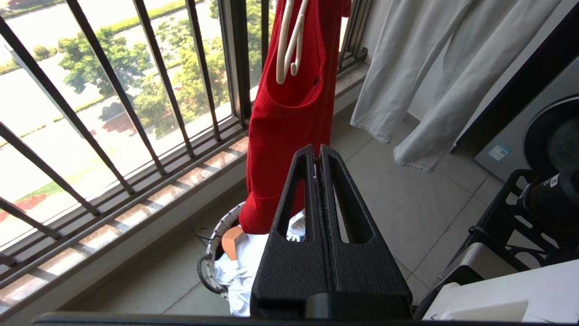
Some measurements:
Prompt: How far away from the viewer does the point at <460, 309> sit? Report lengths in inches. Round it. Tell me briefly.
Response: Roughly 14 inches.

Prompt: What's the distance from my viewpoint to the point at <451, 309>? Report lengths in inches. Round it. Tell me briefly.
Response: Looks like 15 inches.

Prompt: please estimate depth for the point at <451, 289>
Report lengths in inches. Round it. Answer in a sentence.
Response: The camera is 17 inches from the point at <451, 289>.

